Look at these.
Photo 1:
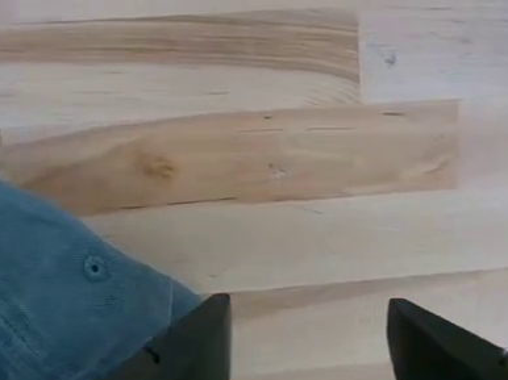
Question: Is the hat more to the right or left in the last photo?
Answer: Left

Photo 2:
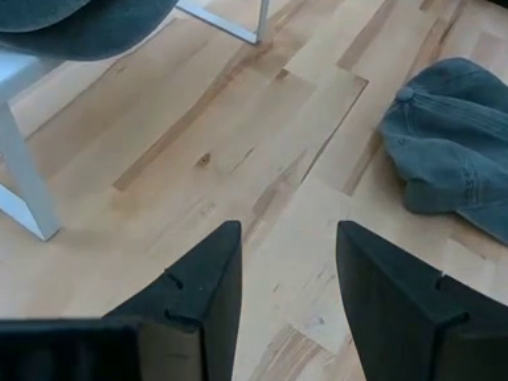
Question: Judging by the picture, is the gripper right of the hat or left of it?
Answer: Left

